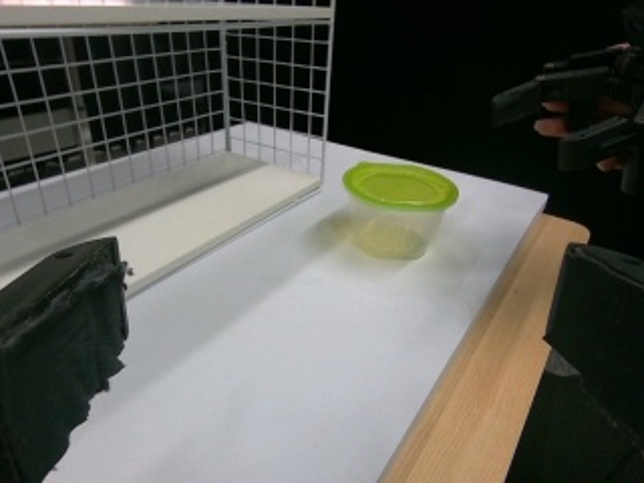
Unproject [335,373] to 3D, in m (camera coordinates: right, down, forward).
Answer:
(0.008, 0.085, 0.282)

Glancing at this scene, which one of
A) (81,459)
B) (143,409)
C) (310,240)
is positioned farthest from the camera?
(310,240)

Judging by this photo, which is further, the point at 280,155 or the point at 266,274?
the point at 280,155

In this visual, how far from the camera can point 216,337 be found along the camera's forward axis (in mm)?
301

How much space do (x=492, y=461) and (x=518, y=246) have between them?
250 mm

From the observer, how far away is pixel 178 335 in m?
0.300

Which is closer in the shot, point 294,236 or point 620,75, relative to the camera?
point 620,75

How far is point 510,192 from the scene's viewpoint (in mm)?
571

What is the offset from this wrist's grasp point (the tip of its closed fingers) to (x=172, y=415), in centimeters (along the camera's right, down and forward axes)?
(-8.8, 9.2, 12.9)

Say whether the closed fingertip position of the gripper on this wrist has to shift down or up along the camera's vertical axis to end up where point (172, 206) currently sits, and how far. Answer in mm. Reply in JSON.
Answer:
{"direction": "up", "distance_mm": 44}

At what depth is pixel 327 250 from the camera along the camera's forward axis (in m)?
0.415

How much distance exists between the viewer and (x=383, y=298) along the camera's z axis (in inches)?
13.98

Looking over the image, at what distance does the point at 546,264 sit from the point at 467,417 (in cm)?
23.9

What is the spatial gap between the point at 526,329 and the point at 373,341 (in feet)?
0.466

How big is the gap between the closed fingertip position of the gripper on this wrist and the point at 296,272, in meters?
0.268

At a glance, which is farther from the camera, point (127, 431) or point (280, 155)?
point (280, 155)

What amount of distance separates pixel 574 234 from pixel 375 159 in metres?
0.275

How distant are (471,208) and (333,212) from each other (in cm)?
16.7

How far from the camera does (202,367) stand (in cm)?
27.7

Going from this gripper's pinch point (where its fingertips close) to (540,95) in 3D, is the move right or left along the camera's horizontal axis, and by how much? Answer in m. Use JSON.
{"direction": "right", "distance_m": 0.169}

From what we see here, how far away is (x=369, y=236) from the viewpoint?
40.0 centimetres

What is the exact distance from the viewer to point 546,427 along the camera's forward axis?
286mm

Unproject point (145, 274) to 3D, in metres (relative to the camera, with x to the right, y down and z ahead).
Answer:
(-0.139, 0.026, 0.337)

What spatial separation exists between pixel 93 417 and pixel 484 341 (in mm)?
281

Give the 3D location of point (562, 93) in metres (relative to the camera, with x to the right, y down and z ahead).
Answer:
(0.187, -0.115, 0.349)

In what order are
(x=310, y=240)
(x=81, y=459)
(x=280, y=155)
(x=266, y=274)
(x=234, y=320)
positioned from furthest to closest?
1. (x=280, y=155)
2. (x=310, y=240)
3. (x=266, y=274)
4. (x=234, y=320)
5. (x=81, y=459)

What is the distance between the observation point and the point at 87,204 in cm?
42.7
